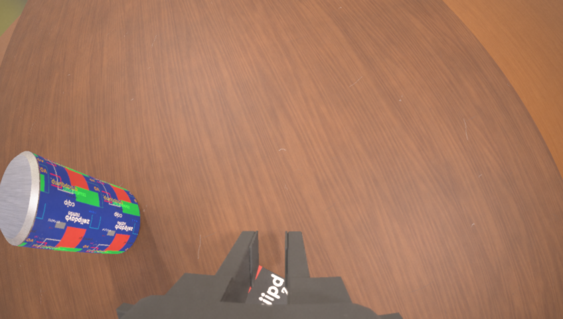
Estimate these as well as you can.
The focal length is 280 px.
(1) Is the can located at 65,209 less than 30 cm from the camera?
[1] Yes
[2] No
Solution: 1
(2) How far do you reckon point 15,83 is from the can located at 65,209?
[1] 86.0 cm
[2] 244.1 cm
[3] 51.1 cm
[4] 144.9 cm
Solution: 3
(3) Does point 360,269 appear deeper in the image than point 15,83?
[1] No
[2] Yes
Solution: 1
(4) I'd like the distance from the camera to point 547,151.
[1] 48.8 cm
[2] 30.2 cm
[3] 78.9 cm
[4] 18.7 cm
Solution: 4
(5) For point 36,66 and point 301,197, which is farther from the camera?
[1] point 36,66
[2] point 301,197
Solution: 1
